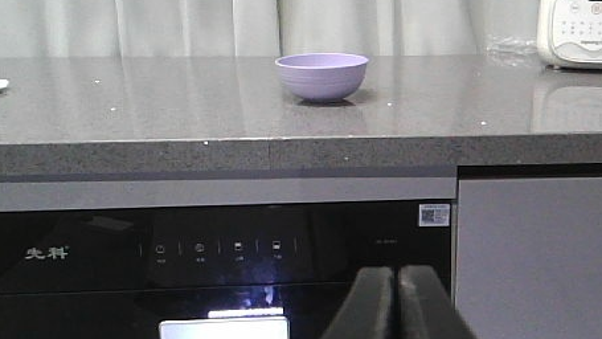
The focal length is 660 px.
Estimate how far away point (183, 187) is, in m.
0.79
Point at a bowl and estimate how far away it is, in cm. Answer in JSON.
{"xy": [311, 76], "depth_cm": 89.5}
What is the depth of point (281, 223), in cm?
82.1
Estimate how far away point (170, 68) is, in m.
1.23
